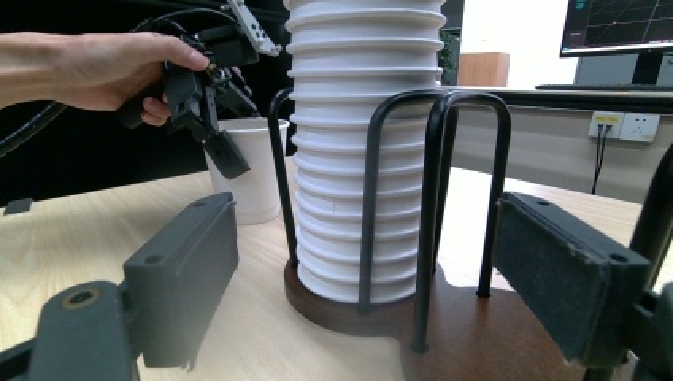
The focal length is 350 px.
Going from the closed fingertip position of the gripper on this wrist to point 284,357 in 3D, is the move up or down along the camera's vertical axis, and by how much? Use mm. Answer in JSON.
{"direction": "down", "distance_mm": 79}

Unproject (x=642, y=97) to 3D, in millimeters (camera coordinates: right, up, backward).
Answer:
(895, 270, -1002)

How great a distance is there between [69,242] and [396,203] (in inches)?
11.72

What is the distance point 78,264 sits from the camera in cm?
26.6

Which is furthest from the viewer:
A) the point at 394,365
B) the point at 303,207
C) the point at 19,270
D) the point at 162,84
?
the point at 162,84

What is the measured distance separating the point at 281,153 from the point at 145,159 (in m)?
0.972

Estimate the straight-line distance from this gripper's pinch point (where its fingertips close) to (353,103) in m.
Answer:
0.071

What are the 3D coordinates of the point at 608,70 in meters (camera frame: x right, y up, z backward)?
(1.197, 0.524, -1.502)

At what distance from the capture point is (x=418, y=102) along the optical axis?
0.161m

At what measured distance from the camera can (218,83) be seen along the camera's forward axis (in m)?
0.321

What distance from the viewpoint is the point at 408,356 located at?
0.533 ft

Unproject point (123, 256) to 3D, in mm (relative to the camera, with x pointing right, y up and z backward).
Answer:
(-172, -54, -278)

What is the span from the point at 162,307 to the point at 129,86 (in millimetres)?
312

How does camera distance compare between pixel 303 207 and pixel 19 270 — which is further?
pixel 19 270

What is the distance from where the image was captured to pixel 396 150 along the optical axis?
0.171m

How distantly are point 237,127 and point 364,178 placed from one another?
0.821 ft

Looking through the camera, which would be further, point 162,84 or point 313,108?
point 162,84

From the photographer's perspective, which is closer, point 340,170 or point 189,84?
point 340,170

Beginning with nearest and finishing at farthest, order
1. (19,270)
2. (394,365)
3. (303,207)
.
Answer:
1. (394,365)
2. (303,207)
3. (19,270)

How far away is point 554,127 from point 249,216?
136.3cm

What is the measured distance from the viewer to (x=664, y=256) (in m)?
0.089

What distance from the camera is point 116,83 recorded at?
302 millimetres

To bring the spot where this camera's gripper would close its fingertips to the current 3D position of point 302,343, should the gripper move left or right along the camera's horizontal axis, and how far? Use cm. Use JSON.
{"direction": "left", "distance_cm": 2.7}

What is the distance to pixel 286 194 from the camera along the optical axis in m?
0.224

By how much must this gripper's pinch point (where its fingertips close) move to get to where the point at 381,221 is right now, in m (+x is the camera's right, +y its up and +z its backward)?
(0.015, -0.010, -0.069)

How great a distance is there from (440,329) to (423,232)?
62 mm

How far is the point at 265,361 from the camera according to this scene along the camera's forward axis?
0.570ft
